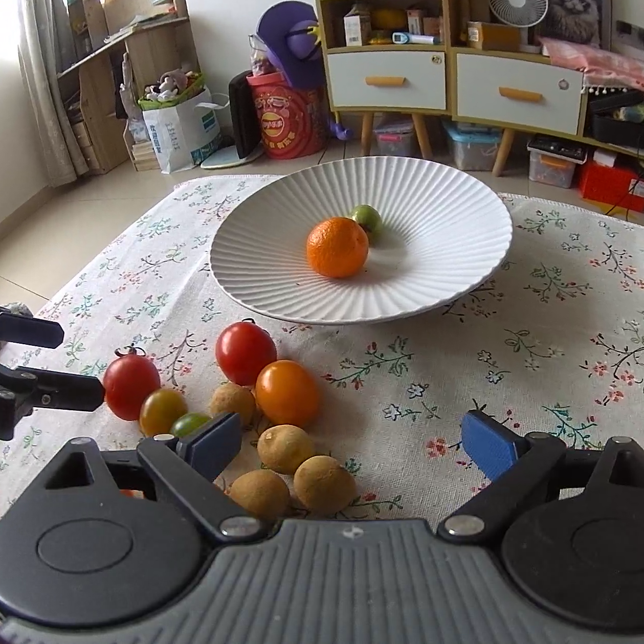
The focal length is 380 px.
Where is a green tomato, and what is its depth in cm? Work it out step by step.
Position in the image: (370, 220)
Opposite edges: (357, 206), (379, 233)
Size in pixels = sqrt((379 - 357)^2 + (233 - 206)^2) = 35 px
True size ≈ 2.6 cm
Distance from the camera = focal length * true size / size in pixels = 380 * 2.6 / 35 = 28.2 cm
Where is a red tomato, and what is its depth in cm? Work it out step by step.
Position in the image: (245, 347)
Opposite edges: (224, 373), (263, 329)
Size in pixels = sqrt((263 - 224)^2 + (373 - 329)^2) = 59 px
True size ≈ 3.2 cm
Distance from the camera = focal length * true size / size in pixels = 380 * 3.2 / 59 = 20.6 cm
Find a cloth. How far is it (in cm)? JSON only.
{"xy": [605, 326], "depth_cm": 21.3}
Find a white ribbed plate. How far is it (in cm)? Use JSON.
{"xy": [446, 231], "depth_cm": 25.8}
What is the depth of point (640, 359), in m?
0.190
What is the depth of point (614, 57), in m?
0.652
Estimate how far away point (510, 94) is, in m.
0.819
